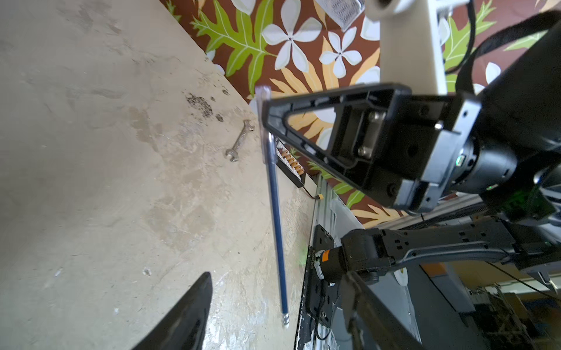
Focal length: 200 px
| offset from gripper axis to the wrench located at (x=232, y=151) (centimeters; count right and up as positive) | (-10, -6) |
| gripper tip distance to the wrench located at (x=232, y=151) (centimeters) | 34 |
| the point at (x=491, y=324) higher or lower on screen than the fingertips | lower |
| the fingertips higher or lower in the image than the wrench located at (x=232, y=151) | lower |
